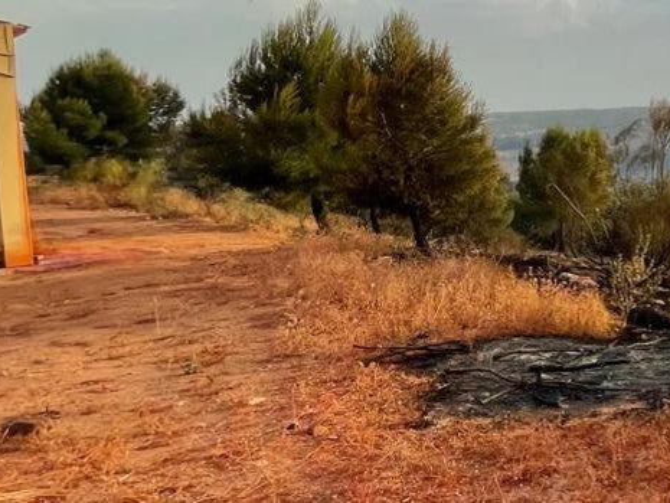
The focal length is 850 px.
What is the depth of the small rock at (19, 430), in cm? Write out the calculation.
Opposite edges: (0, 431), (38, 425)
True size: about 25.0 cm
Size in pixels = sqrt((38 - 0)^2 + (431 - 425)^2) = 38 px
Depth = focal length * true size / size in pixels = 850 * 25.0 / 38 = 559.2 cm
